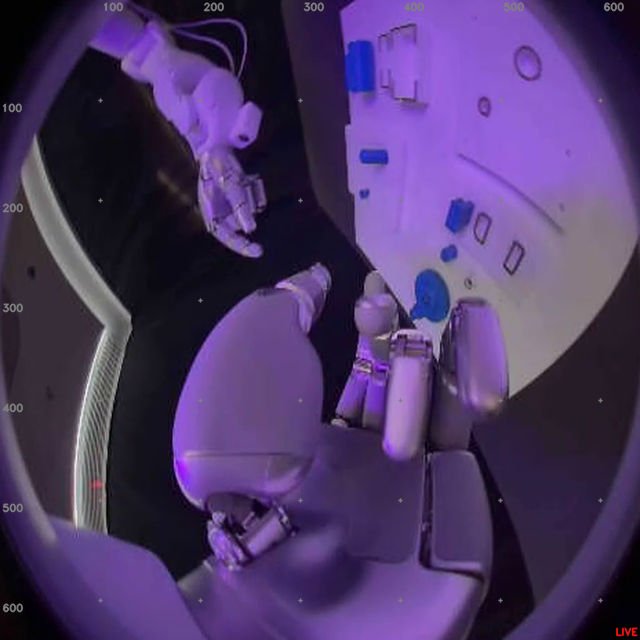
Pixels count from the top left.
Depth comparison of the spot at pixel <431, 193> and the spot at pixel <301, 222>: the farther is the spot at pixel <301, 222>.
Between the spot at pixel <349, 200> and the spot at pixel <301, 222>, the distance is 55.1 centimetres.
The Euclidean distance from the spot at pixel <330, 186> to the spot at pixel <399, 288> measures 28.5 centimetres.
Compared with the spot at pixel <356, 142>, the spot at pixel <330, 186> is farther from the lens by 19.4 centimetres.
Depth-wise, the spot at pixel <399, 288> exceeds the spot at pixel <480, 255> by 17.2 centimetres.
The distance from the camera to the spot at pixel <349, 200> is 36.0 centimetres.
